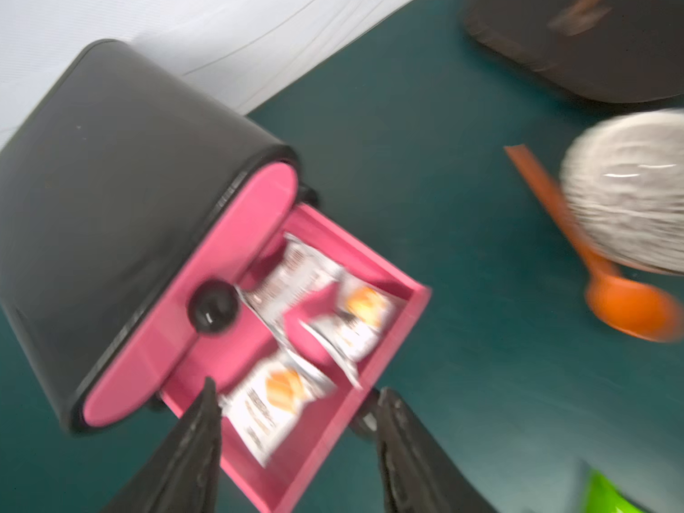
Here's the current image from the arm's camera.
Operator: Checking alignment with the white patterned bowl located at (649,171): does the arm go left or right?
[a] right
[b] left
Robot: a
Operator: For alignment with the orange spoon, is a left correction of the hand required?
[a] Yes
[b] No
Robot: b
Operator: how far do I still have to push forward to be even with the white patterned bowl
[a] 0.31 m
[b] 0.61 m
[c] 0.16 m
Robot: c
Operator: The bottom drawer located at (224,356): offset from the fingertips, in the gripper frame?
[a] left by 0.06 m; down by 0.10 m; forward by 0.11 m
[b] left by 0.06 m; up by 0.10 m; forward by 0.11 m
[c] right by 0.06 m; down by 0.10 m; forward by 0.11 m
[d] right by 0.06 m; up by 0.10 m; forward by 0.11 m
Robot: a
